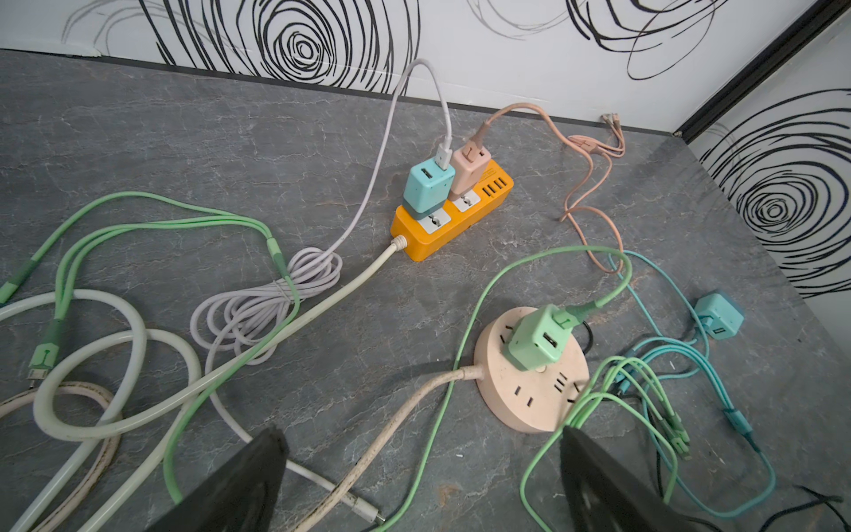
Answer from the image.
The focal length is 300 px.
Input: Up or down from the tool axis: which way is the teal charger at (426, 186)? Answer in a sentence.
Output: To aim directly at the teal charger at (426, 186), the end effector must shift, in its own frame, up.
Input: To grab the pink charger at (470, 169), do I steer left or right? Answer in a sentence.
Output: Compared with the jaws, the pink charger at (470, 169) is off to the right.
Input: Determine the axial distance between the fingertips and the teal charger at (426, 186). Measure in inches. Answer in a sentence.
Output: The along-axis distance from the fingertips to the teal charger at (426, 186) works out to 7.9 inches.
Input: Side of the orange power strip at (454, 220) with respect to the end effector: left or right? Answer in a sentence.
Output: The orange power strip at (454, 220) lies to the gripper's right.
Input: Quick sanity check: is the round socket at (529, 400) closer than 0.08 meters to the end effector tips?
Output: nope
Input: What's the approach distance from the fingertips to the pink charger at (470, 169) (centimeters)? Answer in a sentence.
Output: The forward distance from the fingertips along the approach axis to the pink charger at (470, 169) is 23.0 centimeters.
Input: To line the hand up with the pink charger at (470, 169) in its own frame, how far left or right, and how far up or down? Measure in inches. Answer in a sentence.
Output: Aligning the claw with the pink charger at (470, 169) in the gripper's frame takes 1.9 inches to the right and 1.6 inches up.
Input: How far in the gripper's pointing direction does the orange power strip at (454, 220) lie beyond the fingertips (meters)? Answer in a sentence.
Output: Ignoring sideways offset, the orange power strip at (454, 220) is ahead of the fingertips along the gripper's axis by 0.235 meters.
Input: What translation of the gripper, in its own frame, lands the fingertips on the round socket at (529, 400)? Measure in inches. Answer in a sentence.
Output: The TCP reaches the round socket at (529, 400) after a tool-frame translation of 3.6 inches to the right, 4.4 inches down and 4.4 inches forward.
